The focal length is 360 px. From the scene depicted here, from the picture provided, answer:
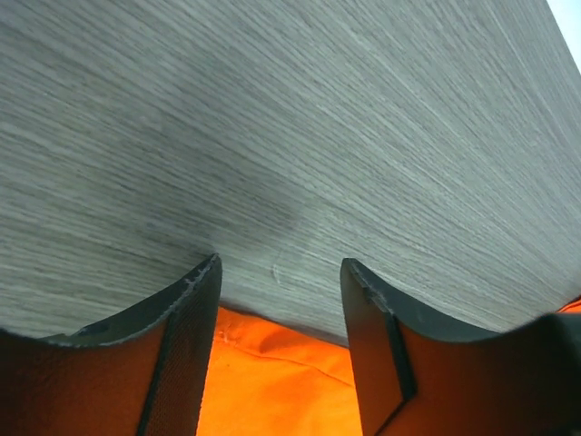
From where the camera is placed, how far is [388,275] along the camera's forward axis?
212 millimetres

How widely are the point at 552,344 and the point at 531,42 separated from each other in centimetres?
27.0

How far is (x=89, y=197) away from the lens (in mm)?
122

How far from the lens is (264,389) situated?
0.589 feet

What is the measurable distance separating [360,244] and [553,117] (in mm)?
200

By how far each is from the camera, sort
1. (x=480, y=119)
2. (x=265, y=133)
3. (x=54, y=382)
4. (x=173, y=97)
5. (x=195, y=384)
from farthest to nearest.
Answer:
(x=480, y=119) > (x=265, y=133) > (x=173, y=97) > (x=195, y=384) > (x=54, y=382)

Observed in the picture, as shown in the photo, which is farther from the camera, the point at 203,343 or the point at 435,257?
the point at 435,257

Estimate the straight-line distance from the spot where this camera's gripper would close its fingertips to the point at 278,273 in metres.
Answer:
0.02

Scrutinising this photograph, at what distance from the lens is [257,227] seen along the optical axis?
15.9 cm

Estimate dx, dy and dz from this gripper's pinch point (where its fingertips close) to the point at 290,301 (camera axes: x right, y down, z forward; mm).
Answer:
(3, 22, 29)

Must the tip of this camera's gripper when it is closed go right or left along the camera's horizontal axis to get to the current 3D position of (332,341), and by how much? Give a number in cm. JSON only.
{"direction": "right", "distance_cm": 2.7}

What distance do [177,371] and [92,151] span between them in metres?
0.08

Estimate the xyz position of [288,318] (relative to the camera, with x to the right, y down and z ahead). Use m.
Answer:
(-0.002, 0.050, 0.180)

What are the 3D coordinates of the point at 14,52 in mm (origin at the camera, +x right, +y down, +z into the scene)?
(-81, -49, 104)

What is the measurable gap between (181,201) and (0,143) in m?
0.06

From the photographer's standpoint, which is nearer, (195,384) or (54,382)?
(54,382)

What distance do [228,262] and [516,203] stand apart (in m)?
0.23

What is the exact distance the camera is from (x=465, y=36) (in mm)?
200

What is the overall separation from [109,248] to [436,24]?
0.19 m

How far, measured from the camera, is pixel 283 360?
0.18 metres

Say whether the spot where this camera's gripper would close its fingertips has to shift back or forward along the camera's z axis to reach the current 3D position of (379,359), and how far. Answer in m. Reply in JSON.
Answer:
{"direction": "back", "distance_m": 0.060}

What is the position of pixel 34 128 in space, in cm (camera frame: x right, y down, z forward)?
(-8.0, -2.9, 11.0)

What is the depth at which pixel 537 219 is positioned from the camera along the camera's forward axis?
29.3 cm

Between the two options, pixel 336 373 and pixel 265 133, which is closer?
pixel 265 133

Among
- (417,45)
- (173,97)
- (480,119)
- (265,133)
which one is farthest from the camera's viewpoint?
(480,119)

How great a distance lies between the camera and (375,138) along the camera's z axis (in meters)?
0.18

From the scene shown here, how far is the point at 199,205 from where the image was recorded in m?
0.14
